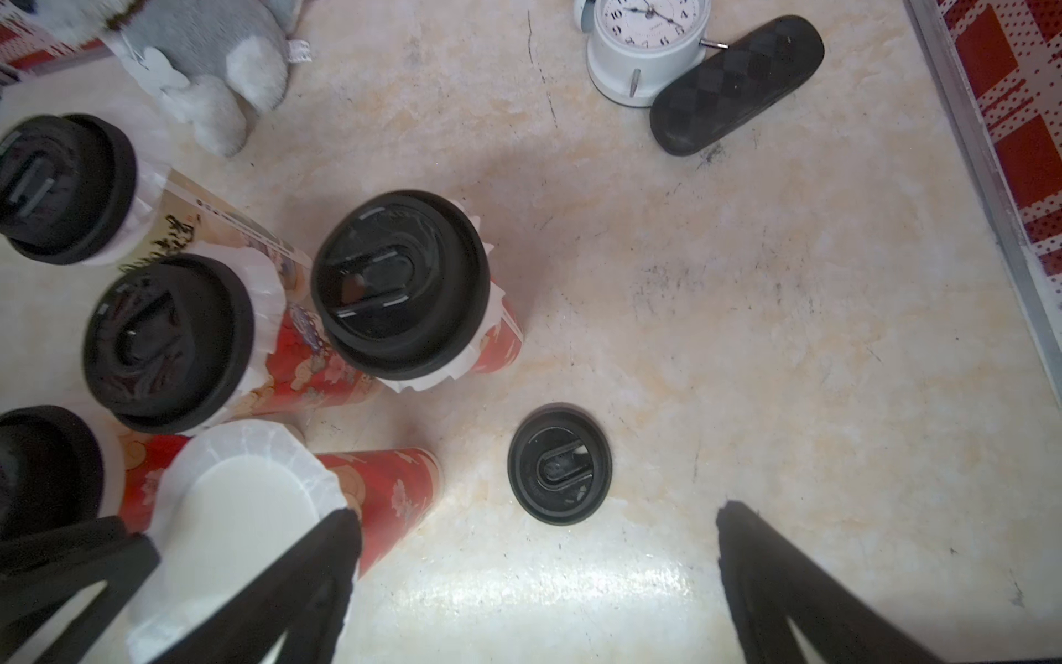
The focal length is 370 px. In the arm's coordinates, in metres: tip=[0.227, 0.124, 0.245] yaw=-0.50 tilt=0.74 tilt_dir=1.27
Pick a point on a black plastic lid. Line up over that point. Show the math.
Black plastic lid: at (558, 452)
Spot straight below the gripper: (582, 465)
Error right in the image ≈ -0.020 m
Error up in the image ≈ 0.009 m
Image right, in the arm's axes = (cos(yaw), sin(yaw)) = (cos(-0.50), sin(-0.50)) = (0.878, -0.479)
Image up, in the arm's axes = (-sin(yaw), cos(yaw)) = (0.479, 0.878)
Move = error right × image right + error up × image up = -0.020 × (0.878, -0.479) + 0.009 × (0.479, 0.878) = (-0.013, 0.017) m
New position = tip + move = (0.227, 0.124) + (-0.013, 0.017) = (0.214, 0.141) m
Length of the move = √((-0.013)² + 0.017²) = 0.021 m
Lined up already (within 0.02 m)? 0.021 ≥ 0.02, so no
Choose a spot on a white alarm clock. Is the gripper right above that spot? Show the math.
White alarm clock: at (643, 45)
Spot straight below the gripper: (582, 465)
Error right in the image ≈ 0.065 m
Error up in the image ≈ 0.343 m
Image right, in the arm's axes = (cos(yaw), sin(yaw)) = (cos(-0.50), sin(-0.50)) = (0.878, -0.479)
Image up, in the arm's axes = (-sin(yaw), cos(yaw)) = (0.479, 0.878)
Move = error right × image right + error up × image up = 0.065 × (0.878, -0.479) + 0.343 × (0.479, 0.878) = (0.221, 0.270) m
New position = tip + move = (0.227, 0.124) + (0.221, 0.270) = (0.448, 0.394) m
Length of the move = √(0.221² + 0.270²) = 0.349 m
Lined up (within 0.02 m)? 0.349 ≥ 0.02, so no
